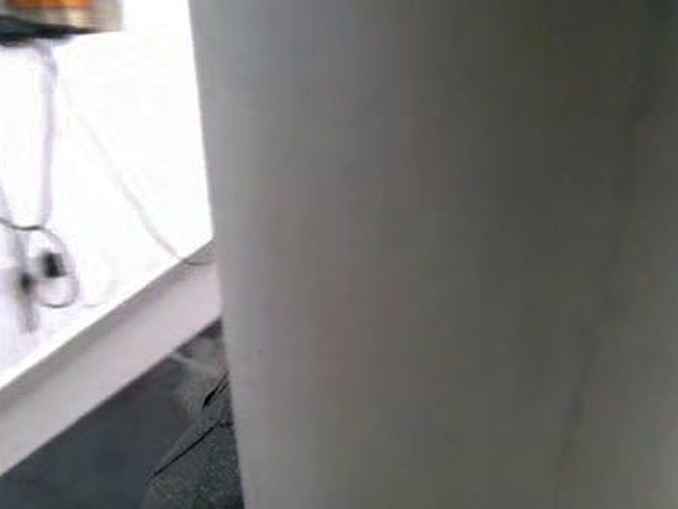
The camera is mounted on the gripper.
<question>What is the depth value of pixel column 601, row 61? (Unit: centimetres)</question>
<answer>About 3.9 centimetres.</answer>
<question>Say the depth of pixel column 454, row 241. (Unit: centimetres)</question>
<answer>Around 4.3 centimetres.</answer>
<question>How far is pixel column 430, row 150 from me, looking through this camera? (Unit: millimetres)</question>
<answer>Around 42 millimetres.</answer>
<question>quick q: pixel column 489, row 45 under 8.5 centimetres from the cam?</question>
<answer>Yes</answer>
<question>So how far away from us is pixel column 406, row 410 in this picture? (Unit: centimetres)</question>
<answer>I'd say 4.8 centimetres.</answer>
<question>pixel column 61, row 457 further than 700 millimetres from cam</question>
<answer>No</answer>
